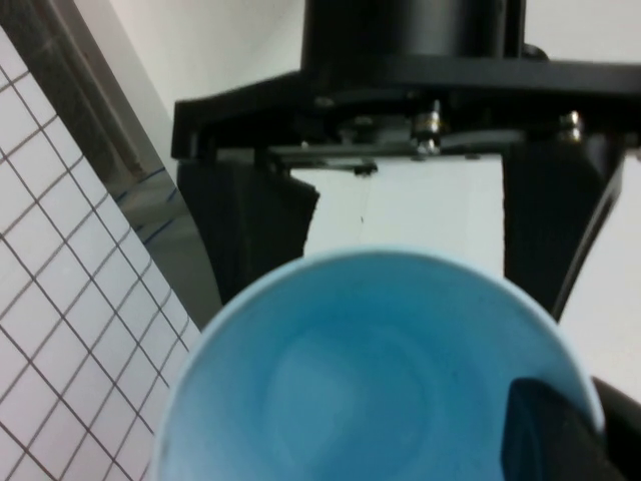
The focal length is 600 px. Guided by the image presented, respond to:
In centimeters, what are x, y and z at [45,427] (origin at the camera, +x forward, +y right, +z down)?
(43.5, -19.1, 12.8)

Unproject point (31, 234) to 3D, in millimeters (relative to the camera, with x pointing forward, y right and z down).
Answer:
(450, -208, -9)

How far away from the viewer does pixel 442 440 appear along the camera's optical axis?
14.7cm

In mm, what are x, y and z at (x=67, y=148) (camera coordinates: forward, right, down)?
(497, -200, -81)

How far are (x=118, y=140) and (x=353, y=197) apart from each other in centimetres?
69.1

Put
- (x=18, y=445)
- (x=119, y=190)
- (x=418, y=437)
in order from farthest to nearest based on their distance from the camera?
(x=119, y=190) → (x=18, y=445) → (x=418, y=437)

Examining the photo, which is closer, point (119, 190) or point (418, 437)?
point (418, 437)

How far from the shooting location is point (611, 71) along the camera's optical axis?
111 mm

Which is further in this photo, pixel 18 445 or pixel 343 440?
pixel 18 445

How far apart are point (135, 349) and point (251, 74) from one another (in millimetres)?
378

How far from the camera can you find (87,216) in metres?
0.505

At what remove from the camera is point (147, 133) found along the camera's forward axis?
0.586 meters

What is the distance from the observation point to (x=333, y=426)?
0.497 ft

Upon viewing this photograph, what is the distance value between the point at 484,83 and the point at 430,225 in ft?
2.734

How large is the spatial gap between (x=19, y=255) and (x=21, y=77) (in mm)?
139

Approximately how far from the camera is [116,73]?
1.825ft

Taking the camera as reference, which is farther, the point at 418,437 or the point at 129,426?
the point at 129,426

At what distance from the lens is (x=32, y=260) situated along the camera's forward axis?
1.470ft

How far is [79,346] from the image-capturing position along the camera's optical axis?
0.476 m

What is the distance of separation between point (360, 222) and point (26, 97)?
0.638m

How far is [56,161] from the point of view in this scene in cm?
48.5

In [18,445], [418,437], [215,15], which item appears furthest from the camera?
[215,15]

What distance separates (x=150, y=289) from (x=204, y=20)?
1.000 ft
